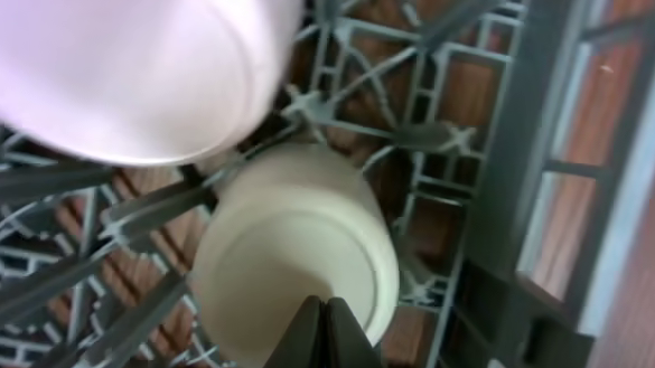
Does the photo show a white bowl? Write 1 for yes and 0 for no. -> 1
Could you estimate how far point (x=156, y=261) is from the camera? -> around 203 millimetres
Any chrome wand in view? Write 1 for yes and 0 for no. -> 0
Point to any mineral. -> not visible
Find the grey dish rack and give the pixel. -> (x=529, y=152)
